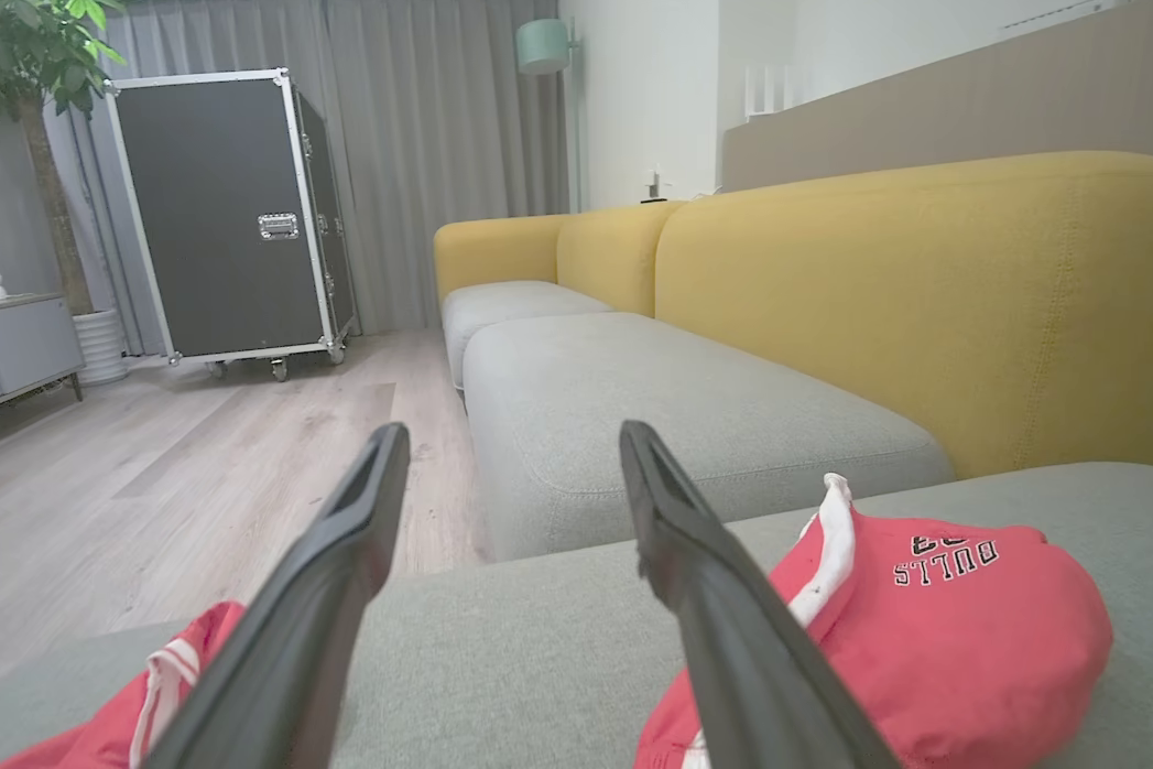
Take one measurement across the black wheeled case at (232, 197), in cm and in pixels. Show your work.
Physical size ≈ 115.5 cm
Edge pixels: (211, 73), (261, 359)
Size in pixels = √((261 − 211)² + (359 − 73)²) = 290 px
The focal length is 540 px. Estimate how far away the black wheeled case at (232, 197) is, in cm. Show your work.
Distance from the camera = focal length × physical size ÷ size in pixels = 540 × 115.5 ÷ 290 = 215.1 cm
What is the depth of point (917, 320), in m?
0.747
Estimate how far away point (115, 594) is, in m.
1.014
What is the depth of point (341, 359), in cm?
269.0
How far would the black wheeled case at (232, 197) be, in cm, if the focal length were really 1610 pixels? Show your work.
Distance from the camera = focal length × physical size ÷ size in pixels = 1610 × 115.5 ÷ 290 = 641.2 cm
